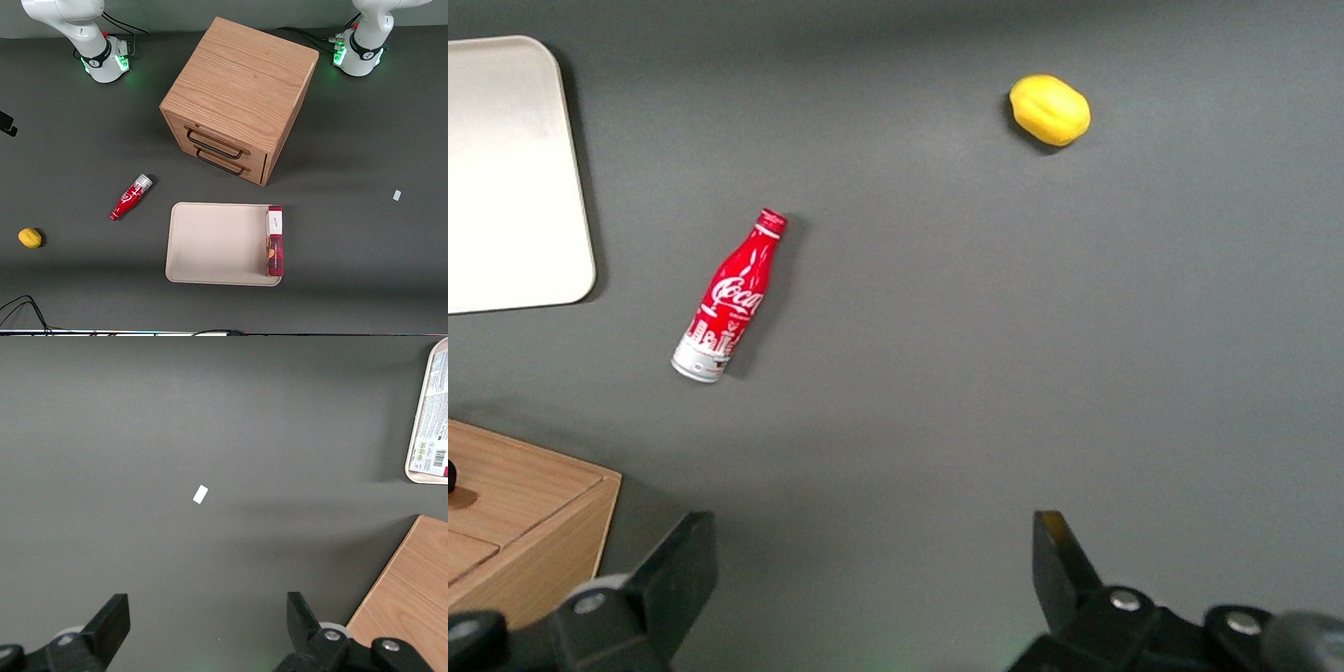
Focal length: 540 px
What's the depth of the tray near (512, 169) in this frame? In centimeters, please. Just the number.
55.7

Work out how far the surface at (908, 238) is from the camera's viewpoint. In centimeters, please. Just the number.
57.0

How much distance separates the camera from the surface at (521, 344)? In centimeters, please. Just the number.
58.9

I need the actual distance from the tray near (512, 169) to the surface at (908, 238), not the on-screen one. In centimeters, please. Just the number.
42.1

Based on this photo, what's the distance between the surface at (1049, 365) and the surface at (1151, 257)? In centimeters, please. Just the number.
15.7

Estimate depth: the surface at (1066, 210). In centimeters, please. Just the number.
56.4

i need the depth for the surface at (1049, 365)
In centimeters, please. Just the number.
59.2

